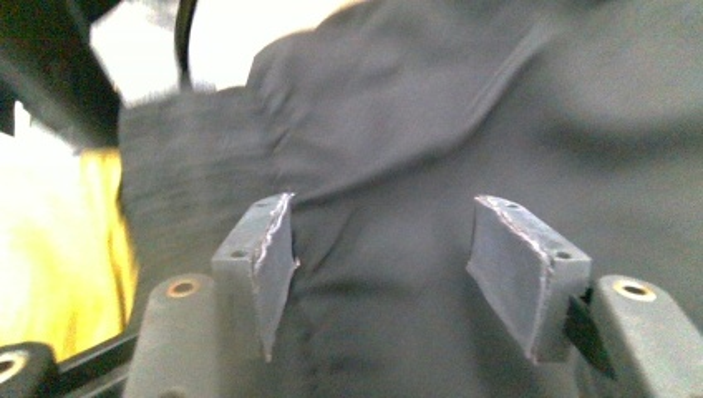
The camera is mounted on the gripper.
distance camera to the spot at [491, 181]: 20.3 centimetres
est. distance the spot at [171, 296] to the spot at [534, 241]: 7.3 centimetres
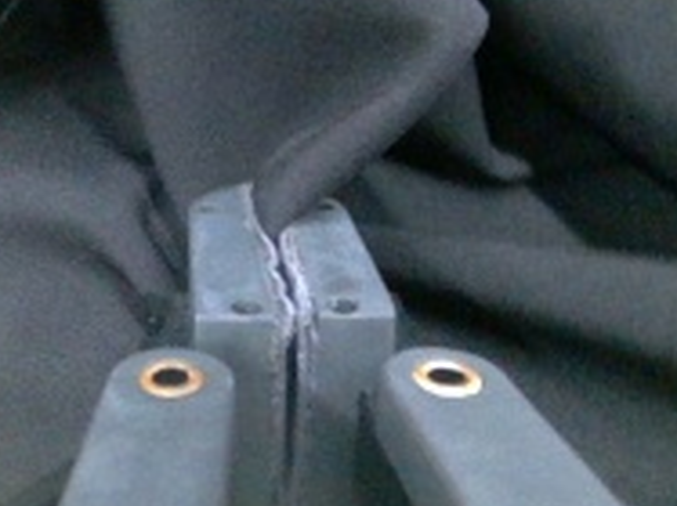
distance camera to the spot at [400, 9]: 10.3 centimetres
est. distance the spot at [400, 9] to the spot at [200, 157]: 3.7 centimetres
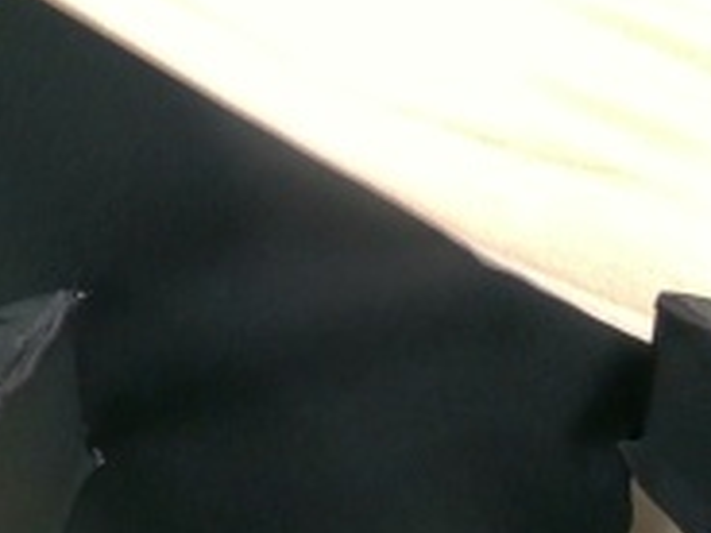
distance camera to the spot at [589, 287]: 11.4 centimetres
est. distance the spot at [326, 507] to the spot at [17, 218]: 6.2 centimetres
